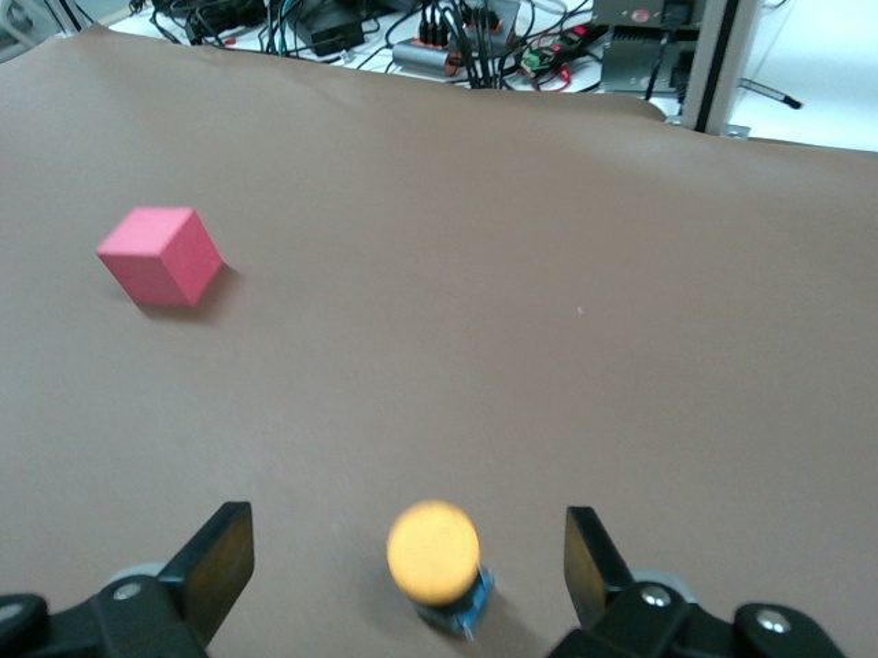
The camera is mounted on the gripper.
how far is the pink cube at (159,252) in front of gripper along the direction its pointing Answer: 0.253 metres.
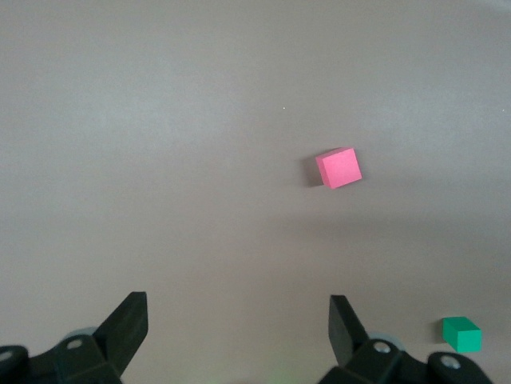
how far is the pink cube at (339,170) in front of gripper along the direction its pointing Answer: 0.405 metres.
